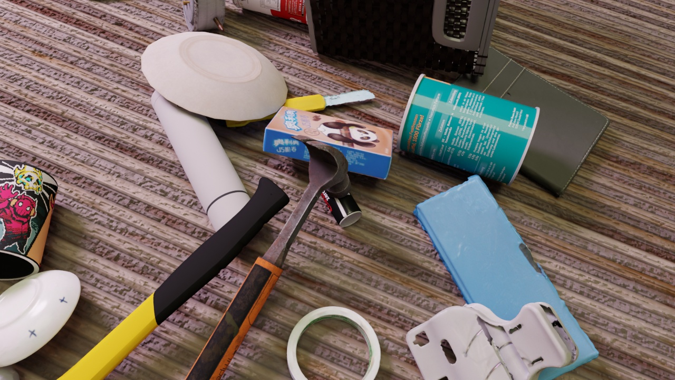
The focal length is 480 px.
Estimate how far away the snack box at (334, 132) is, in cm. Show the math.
Opposite edges: (266, 126), (391, 155)
Physical size across the view ≈ 15.9 cm
Size in the image = √((391 − 266)² + (155 − 126)²) = 128 px
Depth = focal length × physical size / size in the image = 480 × 15.9 / 128 = 59.6 cm
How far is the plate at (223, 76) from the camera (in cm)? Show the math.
Opposite edges: (141, 55), (286, 96)
Physical size across the view ≈ 19.6 cm
Size in the image = √((286 − 141)² + (96 − 55)²) = 151 px
Depth = focal length × physical size / size in the image = 480 × 19.6 / 151 = 62.3 cm
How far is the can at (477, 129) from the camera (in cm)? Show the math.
Opposite edges: (404, 110), (528, 147)
Physical size across the view ≈ 16.0 cm
Size in the image = √((528 − 404)² + (147 − 110)²) = 129 px
Depth = focal length × physical size / size in the image = 480 × 16.0 / 129 = 59.5 cm
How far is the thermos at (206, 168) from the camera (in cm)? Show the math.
Opposite edges: (154, 91), (223, 226)
Physical size across the view ≈ 18.0 cm
Size in the image = √((223 − 154)² + (226 − 91)²) = 152 px
Depth = focal length × physical size / size in the image = 480 × 18.0 / 152 = 56.8 cm
